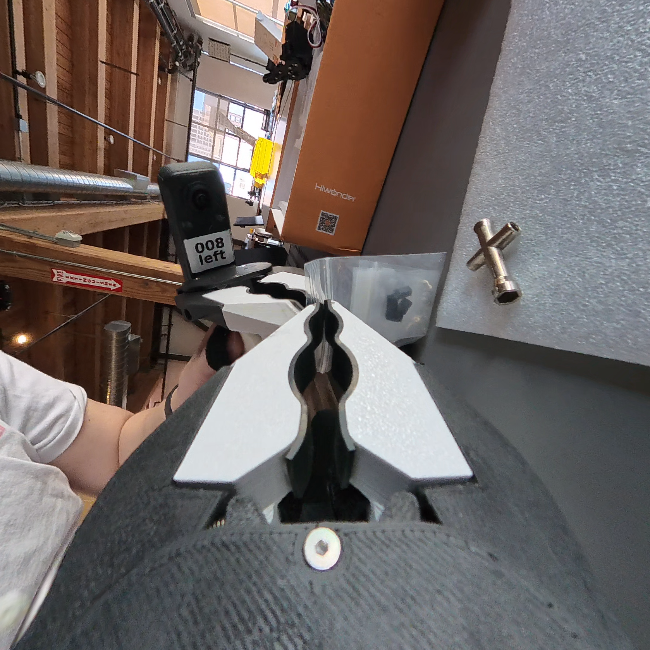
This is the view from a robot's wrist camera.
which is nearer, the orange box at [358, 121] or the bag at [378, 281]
bag

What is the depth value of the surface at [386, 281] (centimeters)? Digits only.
16.7

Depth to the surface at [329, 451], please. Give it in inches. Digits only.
8.9

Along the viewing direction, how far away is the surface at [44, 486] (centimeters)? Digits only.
26.9

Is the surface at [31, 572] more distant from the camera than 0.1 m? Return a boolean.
true

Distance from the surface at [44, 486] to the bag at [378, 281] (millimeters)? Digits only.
332

